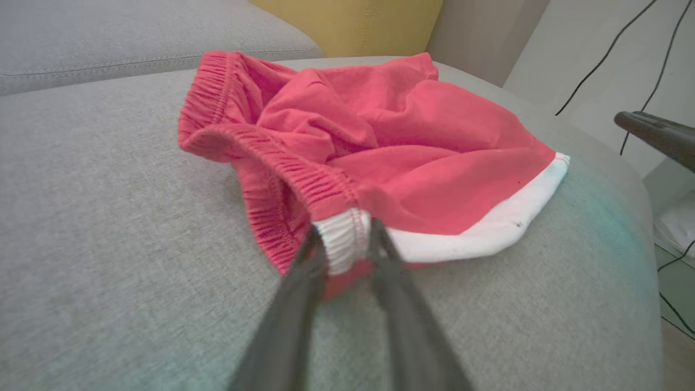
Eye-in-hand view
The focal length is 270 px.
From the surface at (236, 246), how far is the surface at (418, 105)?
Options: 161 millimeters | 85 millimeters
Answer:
161 millimeters
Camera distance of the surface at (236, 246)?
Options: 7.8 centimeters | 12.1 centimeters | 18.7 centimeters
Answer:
12.1 centimeters
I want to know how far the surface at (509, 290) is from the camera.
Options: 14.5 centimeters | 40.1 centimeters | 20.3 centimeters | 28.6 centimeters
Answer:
14.5 centimeters
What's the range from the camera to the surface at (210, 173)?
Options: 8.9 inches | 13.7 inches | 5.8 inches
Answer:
5.8 inches
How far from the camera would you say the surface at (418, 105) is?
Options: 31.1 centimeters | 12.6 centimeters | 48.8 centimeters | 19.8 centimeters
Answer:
19.8 centimeters
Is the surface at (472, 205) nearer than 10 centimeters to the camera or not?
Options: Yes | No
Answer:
No
